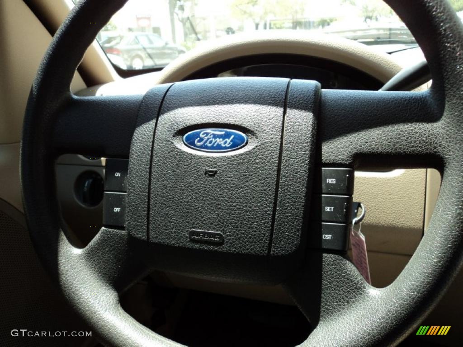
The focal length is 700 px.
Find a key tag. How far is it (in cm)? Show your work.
Location: (360, 243)
Edge pixels: (355, 203), (368, 283)
Size in the image = √((368 − 355)² + (283 − 203)²) = 81 px
Physical size ≈ 7.7 cm
Distance = focal length × physical size ÷ size in the image = 700 × 7.7 ÷ 81 = 66.5 cm
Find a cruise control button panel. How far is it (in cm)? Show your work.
Location: (332, 209)
Edge pixels: (327, 249), (335, 167)
Size in the image = √((335 − 327)² + (249 − 167)²) = 82 px
Physical size ≈ 7.2 cm
Distance = focal length × physical size ÷ size in the image = 700 × 7.2 ÷ 82 = 61.5 cm
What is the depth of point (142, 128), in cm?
66.9
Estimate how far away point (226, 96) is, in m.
0.653
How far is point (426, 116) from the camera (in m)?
0.597
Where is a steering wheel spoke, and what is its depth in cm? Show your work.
Location: (379, 129)
Edge pixels: (318, 127), (439, 131)
Size in the image = √((439 − 318)² + (131 − 127)²) = 121 px
Physical size ≈ 10.5 cm
Distance = focal length × physical size ÷ size in the image = 700 × 10.5 ÷ 121 = 60.7 cm
